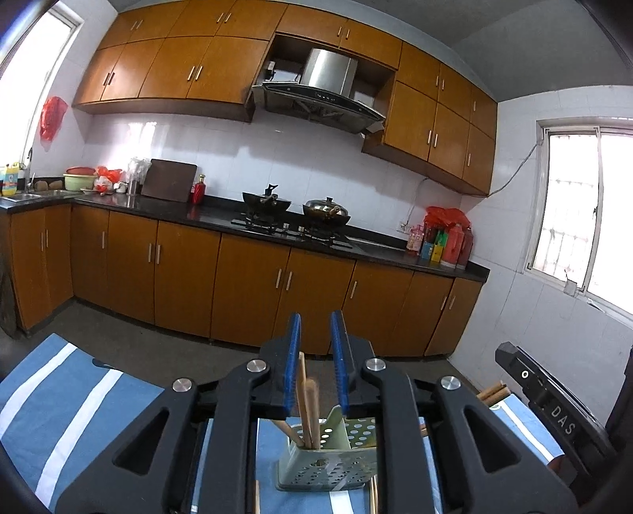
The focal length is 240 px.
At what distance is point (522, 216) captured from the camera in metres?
1.365

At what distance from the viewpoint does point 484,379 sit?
1.389 m

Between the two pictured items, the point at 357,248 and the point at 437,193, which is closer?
the point at 357,248

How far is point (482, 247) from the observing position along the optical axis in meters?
1.760

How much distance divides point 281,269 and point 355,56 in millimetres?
1572

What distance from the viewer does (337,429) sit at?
247 mm

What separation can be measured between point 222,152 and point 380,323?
1.674m

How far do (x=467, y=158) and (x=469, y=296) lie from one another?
44.09 inches

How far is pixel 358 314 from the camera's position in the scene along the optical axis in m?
1.503

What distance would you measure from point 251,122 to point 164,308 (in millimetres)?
1453

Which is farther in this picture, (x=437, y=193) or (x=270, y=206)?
(x=437, y=193)

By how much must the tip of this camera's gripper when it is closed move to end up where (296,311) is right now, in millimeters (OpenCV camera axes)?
(-111, 290, 1290)

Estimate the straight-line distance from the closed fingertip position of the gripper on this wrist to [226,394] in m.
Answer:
0.073

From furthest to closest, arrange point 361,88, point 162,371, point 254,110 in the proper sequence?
point 361,88, point 254,110, point 162,371

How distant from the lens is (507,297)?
1405 mm

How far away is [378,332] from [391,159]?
1323mm

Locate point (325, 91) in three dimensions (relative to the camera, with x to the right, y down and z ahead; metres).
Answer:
(0.057, -0.985, 1.220)

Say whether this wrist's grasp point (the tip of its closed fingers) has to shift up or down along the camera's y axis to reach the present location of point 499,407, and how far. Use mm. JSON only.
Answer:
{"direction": "down", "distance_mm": 381}

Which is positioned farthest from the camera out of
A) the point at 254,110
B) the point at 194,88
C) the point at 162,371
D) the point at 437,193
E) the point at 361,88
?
the point at 437,193

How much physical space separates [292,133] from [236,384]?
1905mm

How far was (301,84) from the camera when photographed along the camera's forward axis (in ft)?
3.888

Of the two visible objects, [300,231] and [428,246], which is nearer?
[300,231]

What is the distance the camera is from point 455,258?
5.819 feet

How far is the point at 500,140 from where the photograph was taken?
1.558m

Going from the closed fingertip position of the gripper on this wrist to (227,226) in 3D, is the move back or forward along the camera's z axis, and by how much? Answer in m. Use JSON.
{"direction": "forward", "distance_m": 1.107}

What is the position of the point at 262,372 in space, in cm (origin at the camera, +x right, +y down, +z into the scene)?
(-1.8, 3.9, 7.5)

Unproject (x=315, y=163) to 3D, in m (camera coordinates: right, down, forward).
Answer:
(-0.005, -0.719, 1.782)
